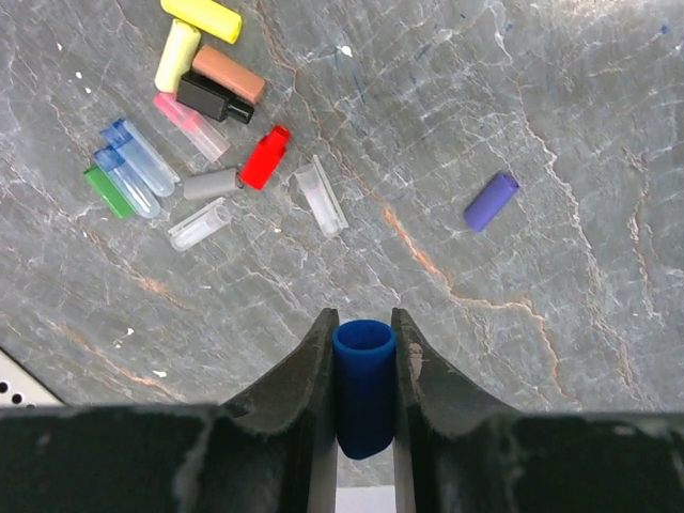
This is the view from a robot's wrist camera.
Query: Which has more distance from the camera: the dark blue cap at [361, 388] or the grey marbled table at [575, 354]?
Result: grey marbled table
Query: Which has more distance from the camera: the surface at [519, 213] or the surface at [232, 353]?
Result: surface at [232, 353]
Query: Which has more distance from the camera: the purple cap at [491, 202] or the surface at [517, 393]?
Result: surface at [517, 393]
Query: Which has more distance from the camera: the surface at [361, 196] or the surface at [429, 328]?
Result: surface at [429, 328]
